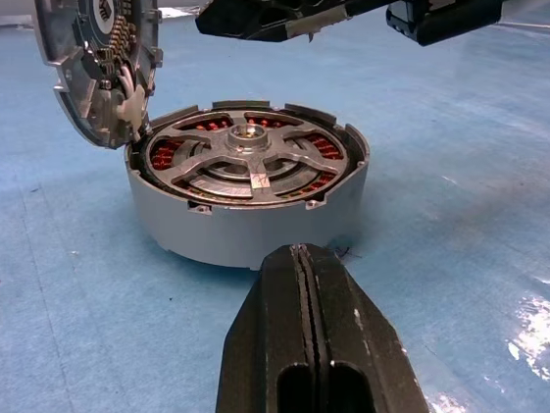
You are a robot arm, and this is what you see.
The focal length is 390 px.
Query: Say the depth of the spot at 108,351. No need to be exact.
Result: 5 inches
Query: How far off is the spot at 170,147 from whoever took this picture? No need to be exact.
Result: 6 inches
Query: How much distance separates the camera from the spot at 533,361? No need to be exact.
Result: 5 inches
Query: From this vantage point, how far off is the spot at 117,116? No need to be exact.
Result: 6 inches
